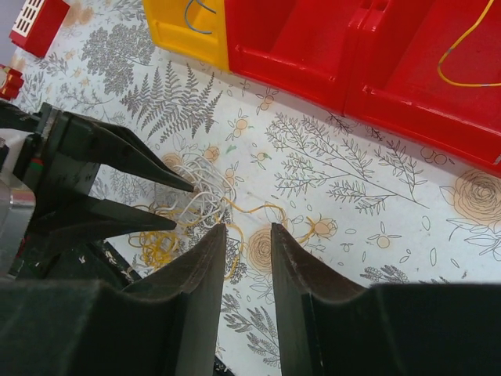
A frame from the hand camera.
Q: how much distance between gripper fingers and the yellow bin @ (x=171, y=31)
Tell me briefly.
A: The yellow bin lies roughly 268 millimeters from the fingertips.
